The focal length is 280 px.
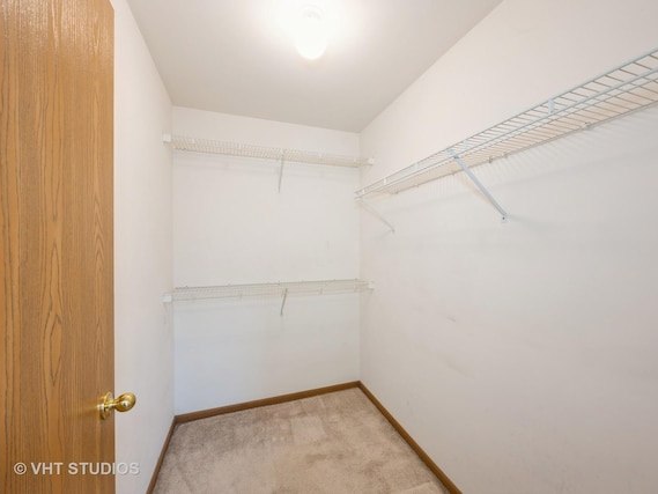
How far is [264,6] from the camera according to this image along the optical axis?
135 cm

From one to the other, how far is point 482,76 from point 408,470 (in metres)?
2.32

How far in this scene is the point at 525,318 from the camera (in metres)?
1.17

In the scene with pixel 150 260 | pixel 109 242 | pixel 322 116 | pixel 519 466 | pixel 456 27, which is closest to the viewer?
pixel 109 242

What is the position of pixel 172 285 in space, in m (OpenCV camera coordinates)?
(-1.23, 0.30, 2.30)

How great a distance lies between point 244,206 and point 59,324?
1.95 meters

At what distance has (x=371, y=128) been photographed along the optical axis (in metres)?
2.55

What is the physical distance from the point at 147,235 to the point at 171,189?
78 cm

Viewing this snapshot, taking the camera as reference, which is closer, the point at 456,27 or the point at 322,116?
the point at 456,27

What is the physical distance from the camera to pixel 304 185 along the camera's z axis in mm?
2639

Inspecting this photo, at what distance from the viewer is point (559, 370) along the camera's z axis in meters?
1.05

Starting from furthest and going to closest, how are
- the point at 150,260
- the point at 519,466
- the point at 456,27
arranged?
1. the point at 150,260
2. the point at 456,27
3. the point at 519,466

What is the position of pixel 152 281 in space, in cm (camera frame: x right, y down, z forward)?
(-105, 21, 173)

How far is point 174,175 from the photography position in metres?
2.32

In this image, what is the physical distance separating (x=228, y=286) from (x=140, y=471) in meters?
1.24

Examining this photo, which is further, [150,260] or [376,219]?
[376,219]

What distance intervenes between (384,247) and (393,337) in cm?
74

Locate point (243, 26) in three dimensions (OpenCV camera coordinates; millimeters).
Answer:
(-436, -1140, 1478)

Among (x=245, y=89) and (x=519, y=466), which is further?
(x=245, y=89)

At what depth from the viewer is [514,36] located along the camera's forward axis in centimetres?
120

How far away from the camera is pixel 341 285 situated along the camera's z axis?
2680 millimetres

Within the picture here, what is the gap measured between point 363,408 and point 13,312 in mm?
2483

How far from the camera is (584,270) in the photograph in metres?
0.95
